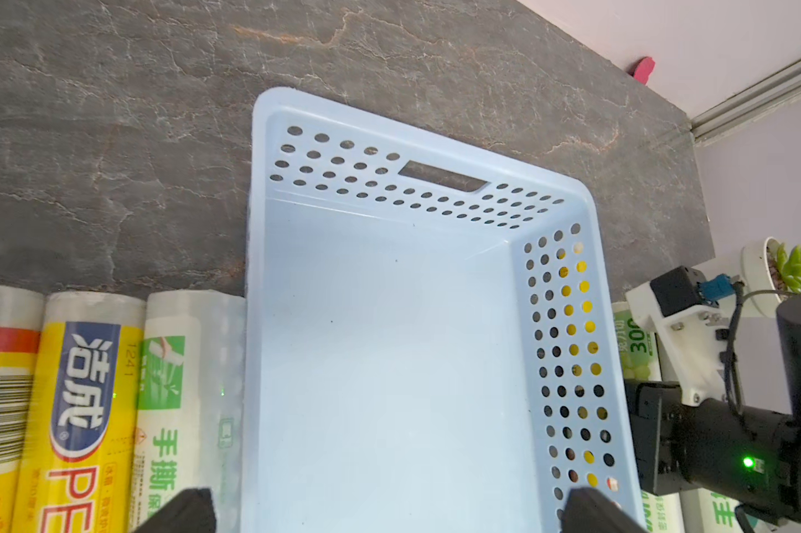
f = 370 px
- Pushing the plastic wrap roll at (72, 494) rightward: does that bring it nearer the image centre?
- Yes.
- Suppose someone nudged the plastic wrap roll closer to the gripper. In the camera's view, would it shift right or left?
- Right.
